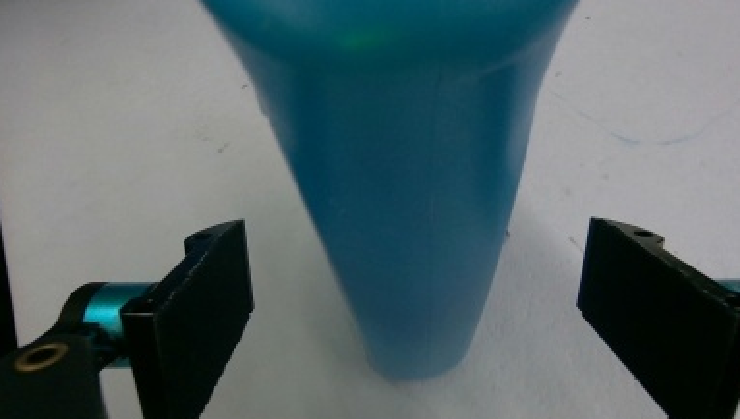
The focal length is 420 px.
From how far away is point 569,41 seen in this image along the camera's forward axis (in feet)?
0.88

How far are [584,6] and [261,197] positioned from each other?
0.25 metres

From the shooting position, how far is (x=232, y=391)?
6.69 inches

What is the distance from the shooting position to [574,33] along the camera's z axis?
27.0 centimetres

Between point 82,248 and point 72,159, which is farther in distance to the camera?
point 72,159

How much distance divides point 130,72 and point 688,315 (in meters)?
0.33

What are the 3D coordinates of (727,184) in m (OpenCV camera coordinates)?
(0.173, -0.012, 0.202)

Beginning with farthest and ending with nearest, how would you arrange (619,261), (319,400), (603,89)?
(603,89)
(319,400)
(619,261)

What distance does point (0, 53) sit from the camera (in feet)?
1.03

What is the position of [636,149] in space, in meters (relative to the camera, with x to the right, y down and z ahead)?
(0.139, -0.031, 0.218)

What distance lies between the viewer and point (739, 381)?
0.06 metres

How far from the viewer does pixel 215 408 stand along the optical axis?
16.7 cm

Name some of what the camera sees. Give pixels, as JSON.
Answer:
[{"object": "bottle", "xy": [406, 178]}]

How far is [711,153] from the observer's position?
21.2 cm

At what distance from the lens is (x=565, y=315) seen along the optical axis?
0.573 feet

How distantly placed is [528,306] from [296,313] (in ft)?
0.33

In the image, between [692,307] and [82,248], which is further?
[82,248]

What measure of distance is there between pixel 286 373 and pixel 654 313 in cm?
13.7
